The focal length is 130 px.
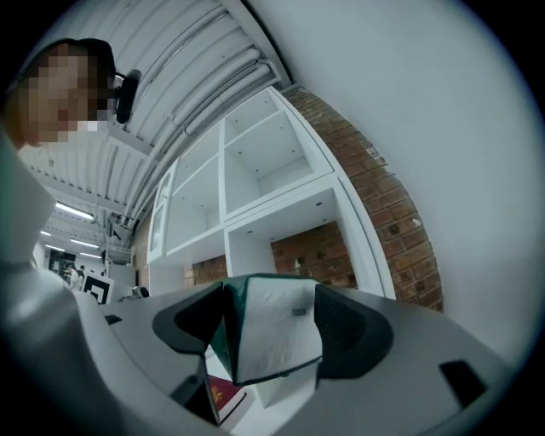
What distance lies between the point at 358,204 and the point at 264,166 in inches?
18.42

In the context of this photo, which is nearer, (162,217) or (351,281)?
(351,281)

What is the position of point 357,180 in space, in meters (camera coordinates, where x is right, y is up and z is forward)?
(0.366, 0.168, 0.485)

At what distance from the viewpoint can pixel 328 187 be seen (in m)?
0.224

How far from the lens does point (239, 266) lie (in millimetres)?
299

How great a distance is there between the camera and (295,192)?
0.256m

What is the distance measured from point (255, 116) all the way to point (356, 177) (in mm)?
596

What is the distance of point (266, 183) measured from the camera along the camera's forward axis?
0.608 m

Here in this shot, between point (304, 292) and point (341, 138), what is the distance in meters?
0.762

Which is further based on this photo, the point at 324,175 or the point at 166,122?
the point at 166,122

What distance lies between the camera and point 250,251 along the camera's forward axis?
1.183 feet

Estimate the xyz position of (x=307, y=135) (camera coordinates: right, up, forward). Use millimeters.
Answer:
(87, 206, 278)

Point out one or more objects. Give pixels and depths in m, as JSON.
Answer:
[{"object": "pack", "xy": [274, 328], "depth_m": 0.071}, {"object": "shelf", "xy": [257, 216], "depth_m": 0.282}]

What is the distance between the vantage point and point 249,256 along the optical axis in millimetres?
347

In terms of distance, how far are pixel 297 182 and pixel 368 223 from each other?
0.154m

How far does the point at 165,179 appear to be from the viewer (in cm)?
72.1

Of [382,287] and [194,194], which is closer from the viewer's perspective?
[382,287]

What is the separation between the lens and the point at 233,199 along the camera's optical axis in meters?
0.384
